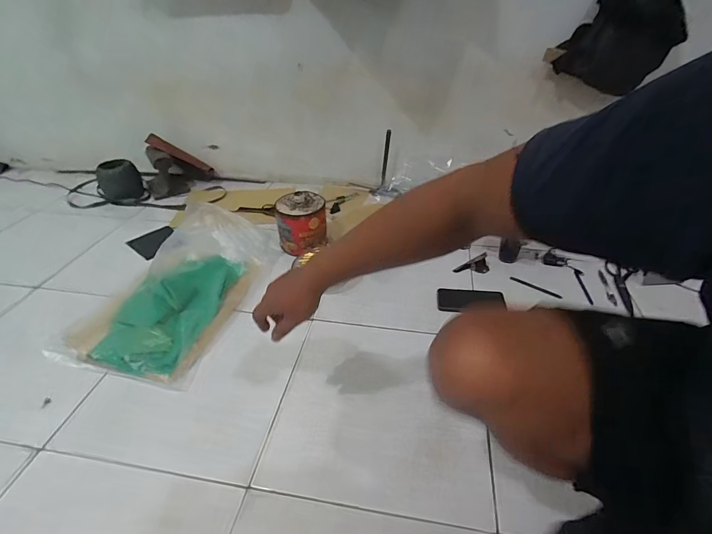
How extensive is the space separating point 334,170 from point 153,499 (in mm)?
1314

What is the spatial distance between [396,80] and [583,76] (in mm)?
629

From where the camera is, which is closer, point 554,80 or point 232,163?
point 554,80

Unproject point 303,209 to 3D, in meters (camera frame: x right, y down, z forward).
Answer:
(-0.150, -0.167, 1.089)

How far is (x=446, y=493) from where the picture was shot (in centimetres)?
61.6

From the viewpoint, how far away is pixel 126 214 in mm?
1426

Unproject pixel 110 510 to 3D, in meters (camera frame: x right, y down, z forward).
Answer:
(-0.392, 0.388, 0.602)

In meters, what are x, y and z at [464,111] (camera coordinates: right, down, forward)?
(0.380, -0.543, 1.319)

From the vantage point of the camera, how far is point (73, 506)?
60.7 centimetres

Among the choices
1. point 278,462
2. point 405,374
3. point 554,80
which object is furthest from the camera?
point 554,80

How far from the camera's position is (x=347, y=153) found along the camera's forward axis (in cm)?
152.8

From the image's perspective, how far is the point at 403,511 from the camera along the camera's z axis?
0.603 meters

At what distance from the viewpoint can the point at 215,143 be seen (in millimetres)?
1576

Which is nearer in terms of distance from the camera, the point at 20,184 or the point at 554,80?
the point at 554,80

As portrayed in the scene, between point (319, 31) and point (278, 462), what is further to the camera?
point (319, 31)

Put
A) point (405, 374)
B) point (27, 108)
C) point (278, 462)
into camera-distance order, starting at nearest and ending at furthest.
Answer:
point (278, 462)
point (405, 374)
point (27, 108)

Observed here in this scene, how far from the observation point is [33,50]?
1462 mm

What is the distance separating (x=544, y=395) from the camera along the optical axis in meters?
0.332

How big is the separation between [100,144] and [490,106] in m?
1.720

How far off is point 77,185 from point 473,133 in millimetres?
1601

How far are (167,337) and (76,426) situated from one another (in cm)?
22.7

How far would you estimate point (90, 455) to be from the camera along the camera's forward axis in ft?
2.237

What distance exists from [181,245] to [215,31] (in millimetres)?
787
